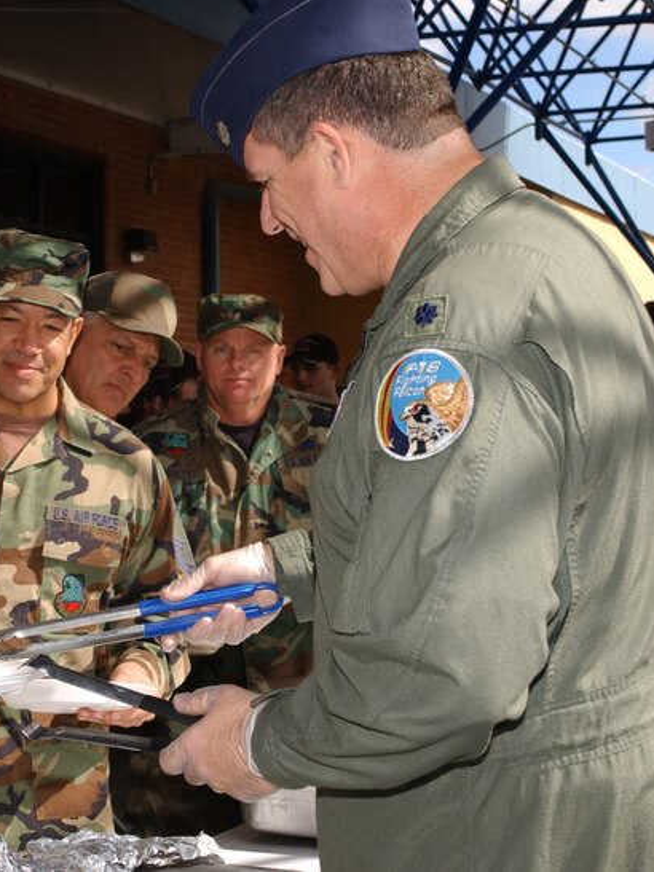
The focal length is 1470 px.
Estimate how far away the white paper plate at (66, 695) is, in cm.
231.8
